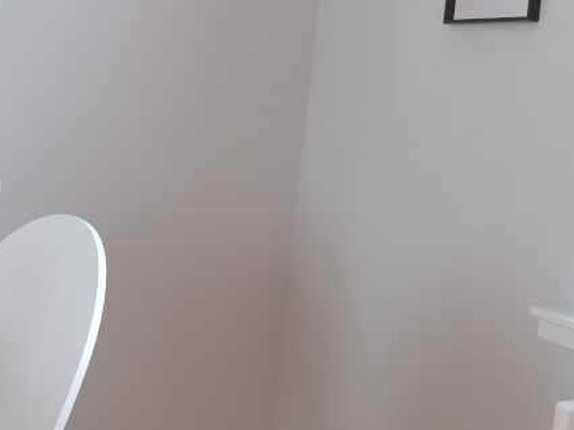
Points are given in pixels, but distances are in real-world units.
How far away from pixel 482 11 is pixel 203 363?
100 centimetres

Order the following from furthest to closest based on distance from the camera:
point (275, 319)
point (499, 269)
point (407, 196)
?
1. point (275, 319)
2. point (407, 196)
3. point (499, 269)

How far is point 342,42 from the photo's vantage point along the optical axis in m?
2.35

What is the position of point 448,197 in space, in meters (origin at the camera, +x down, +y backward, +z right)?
(-0.03, -1.95, 0.26)

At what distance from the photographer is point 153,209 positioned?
2.39 m

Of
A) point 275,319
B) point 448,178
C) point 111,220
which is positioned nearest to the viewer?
point 448,178

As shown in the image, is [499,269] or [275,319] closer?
[499,269]

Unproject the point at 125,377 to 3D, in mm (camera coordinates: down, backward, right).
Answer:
(325, -2418, -326)

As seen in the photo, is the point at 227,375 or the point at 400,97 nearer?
the point at 400,97

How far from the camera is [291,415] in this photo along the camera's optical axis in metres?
2.47

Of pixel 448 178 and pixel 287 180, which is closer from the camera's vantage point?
pixel 448 178

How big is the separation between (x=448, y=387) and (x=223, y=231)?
0.70 meters

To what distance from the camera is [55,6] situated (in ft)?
7.42

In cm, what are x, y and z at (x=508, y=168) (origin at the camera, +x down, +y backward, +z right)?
(-7, -179, 33)

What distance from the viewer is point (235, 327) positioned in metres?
2.49

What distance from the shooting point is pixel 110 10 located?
230 cm

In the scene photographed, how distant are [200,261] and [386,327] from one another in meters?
0.49

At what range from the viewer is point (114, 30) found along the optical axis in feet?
7.58

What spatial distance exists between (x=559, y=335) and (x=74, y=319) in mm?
631

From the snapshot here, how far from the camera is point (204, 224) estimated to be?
244 centimetres

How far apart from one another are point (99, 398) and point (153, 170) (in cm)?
47

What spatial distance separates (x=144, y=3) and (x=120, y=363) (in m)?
0.73

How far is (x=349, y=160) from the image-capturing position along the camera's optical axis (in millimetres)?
2290
